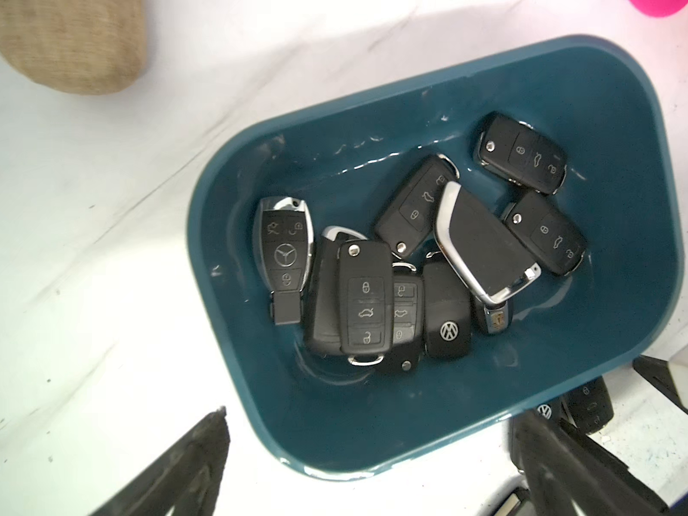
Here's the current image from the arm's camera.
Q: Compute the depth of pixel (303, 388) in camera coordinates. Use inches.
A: Roughly 7.0 inches from the viewpoint.
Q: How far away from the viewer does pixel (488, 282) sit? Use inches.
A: 6.7 inches, roughly.
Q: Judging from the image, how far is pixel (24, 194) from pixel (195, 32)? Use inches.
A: It's about 5.1 inches.
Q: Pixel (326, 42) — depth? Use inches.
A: It's roughly 7.0 inches from the lens.
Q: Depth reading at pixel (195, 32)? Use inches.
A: That's 6.7 inches.
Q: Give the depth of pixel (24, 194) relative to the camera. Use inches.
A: Roughly 6.8 inches.
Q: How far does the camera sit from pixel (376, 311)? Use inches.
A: Maybe 6.5 inches.
